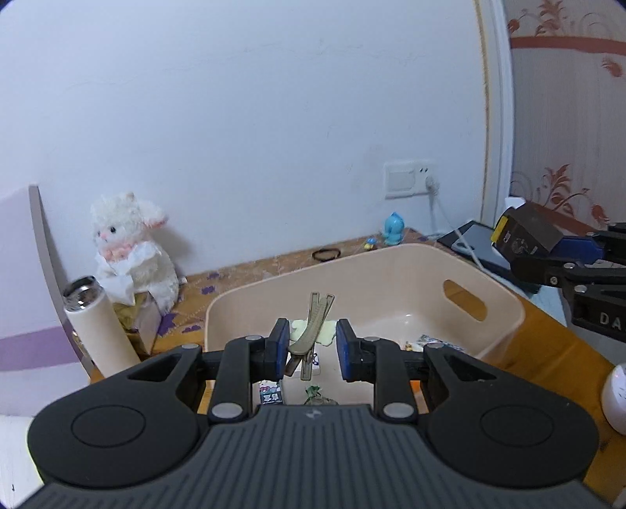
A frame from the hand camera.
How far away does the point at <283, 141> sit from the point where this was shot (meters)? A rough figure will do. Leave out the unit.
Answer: 0.56
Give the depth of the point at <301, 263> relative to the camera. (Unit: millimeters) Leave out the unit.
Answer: 619
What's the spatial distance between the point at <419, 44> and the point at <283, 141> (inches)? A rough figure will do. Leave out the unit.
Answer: 17
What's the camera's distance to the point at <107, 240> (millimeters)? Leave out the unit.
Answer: 404
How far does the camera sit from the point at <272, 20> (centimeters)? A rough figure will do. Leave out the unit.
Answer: 44
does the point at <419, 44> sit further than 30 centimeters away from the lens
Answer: Yep
